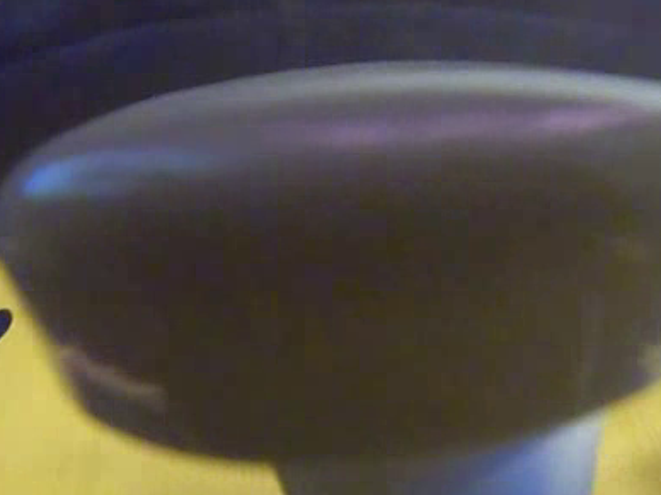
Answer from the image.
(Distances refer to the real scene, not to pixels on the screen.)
What is the distance between point (196, 39) and point (166, 16), measured point to point?
3.8 centimetres.

How far is point (113, 48) from me, looking through this camera?
39.1 centimetres.

Quick check: how far is point (493, 4) from point (164, 19)?
25.6 centimetres.

Please tell me the depth of point (166, 45) as seen from the camera.
40.2 centimetres.

Tell me how far into the scene point (196, 39) sits, measured from the camera.
40.4 centimetres.

Would you say point (164, 19) sits under 80 centimetres away from the camera? (Y/N)
Y.

What's the depth of point (41, 439) in this frame?
37.7 centimetres.

